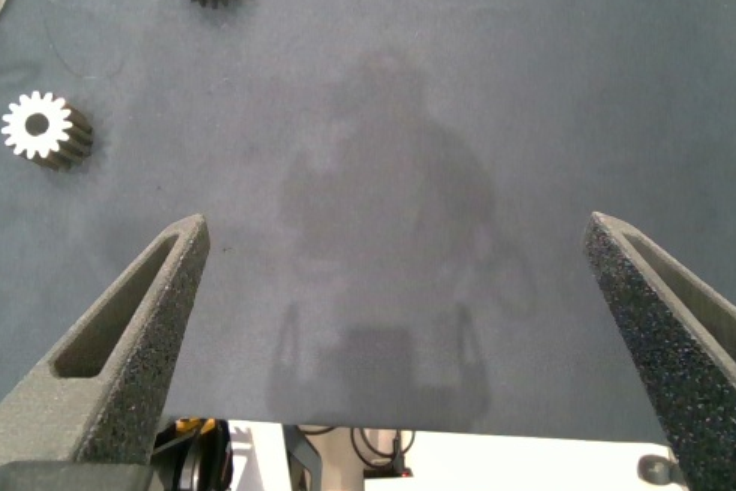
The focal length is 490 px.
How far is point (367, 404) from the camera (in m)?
0.29
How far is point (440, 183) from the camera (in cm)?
31.0
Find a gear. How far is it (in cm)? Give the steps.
Location: (47, 129)
Edges: (35, 160), (61, 100)
Size in pixels = √((61 - 35)² + (160 - 100)²) = 65 px
Actual size ≈ 4.0 cm
Depth = focal length × actual size / size in pixels = 490 × 4.0 / 65 = 30.2 cm
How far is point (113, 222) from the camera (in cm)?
30.8
